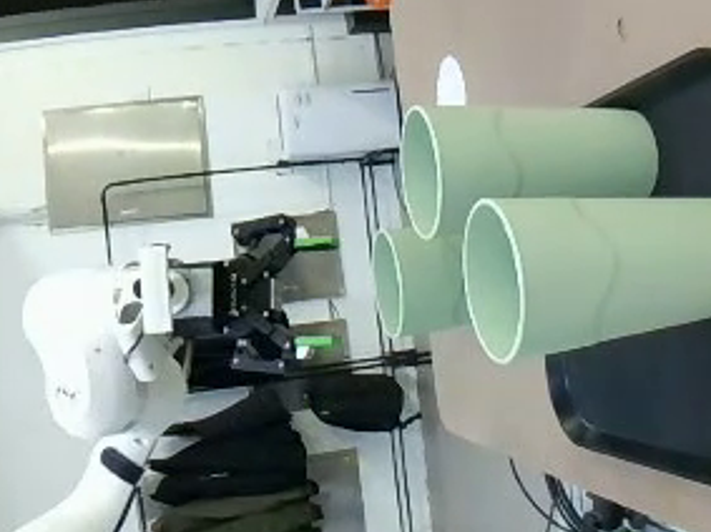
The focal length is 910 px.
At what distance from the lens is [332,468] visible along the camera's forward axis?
14.076 feet

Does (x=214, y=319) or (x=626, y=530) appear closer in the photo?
(x=214, y=319)

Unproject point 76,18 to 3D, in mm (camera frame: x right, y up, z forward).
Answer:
(-1333, 1211, 4174)

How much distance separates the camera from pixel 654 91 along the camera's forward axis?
0.57m

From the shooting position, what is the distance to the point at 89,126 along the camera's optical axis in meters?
4.14

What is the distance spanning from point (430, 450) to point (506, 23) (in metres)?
3.65

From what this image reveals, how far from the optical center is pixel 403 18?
113.9 cm

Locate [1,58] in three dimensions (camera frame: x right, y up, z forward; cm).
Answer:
(-166.6, 100.6, 404.8)

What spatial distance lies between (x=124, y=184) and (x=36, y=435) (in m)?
1.24

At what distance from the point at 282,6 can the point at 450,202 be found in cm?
361.2

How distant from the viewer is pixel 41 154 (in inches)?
160.83

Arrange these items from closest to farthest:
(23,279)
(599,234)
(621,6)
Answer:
1. (599,234)
2. (621,6)
3. (23,279)

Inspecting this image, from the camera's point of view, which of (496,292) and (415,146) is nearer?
(496,292)

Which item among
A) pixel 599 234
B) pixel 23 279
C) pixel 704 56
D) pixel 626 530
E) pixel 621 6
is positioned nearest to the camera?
pixel 599 234

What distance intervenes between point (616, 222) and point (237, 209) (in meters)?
3.91

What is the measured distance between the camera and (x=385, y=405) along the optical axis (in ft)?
13.00

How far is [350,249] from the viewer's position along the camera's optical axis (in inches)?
173.08

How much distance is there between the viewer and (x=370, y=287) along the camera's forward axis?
4402 mm

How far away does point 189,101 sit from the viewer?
168.10 inches

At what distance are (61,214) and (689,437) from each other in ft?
12.73

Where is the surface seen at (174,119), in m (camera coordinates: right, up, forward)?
(-0.853, 0.704, 4.250)

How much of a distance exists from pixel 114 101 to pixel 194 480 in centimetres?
180.0

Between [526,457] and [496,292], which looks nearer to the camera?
[496,292]
